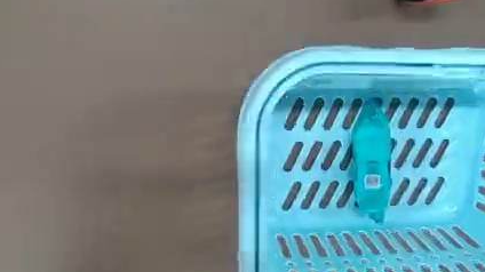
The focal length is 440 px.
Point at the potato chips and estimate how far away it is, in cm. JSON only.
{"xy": [374, 161], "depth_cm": 46.3}
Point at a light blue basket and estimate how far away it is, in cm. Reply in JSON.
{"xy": [261, 191], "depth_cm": 31.9}
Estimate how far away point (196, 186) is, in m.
0.50
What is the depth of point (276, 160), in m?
0.50
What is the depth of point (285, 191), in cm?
50.9
